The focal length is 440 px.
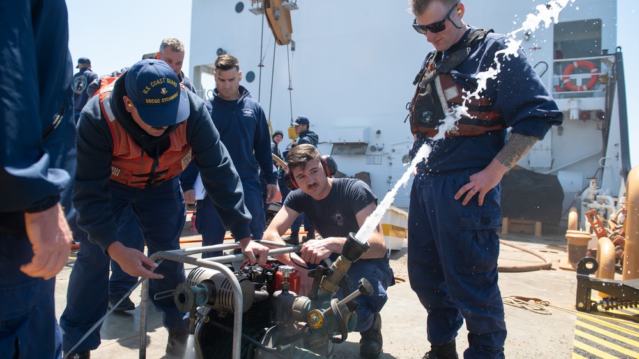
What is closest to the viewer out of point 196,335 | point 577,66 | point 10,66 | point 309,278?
point 10,66

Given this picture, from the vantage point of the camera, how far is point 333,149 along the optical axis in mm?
15680

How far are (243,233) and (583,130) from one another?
12.2 metres

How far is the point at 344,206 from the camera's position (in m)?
2.89

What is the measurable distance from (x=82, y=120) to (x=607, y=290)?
378 cm

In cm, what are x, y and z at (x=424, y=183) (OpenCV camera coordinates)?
(56, 2, 233)

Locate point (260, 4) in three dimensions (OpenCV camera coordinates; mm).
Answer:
(-2194, -6487, 16297)

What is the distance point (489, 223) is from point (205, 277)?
1.34 m

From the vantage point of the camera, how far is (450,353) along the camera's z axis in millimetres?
2424

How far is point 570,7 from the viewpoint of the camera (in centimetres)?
1204

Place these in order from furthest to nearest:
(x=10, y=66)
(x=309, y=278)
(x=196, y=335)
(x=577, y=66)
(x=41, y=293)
(x=577, y=66)
(x=309, y=278)
(x=196, y=335)
(x=41, y=293)
(x=10, y=66)

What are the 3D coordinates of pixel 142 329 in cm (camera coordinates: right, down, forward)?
(-81, 69, 200)

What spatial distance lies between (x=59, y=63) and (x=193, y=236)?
623 cm

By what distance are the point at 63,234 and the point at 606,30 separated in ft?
46.8

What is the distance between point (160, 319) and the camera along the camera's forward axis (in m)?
3.20

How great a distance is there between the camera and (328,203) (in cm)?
295

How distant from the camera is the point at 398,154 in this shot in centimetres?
1468

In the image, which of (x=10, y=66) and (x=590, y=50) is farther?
(x=590, y=50)

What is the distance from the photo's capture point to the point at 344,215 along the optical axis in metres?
2.88

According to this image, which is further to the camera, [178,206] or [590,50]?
[590,50]

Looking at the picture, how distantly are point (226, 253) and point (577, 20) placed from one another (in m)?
12.6

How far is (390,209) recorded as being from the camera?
546 centimetres

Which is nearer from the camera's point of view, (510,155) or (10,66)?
(10,66)
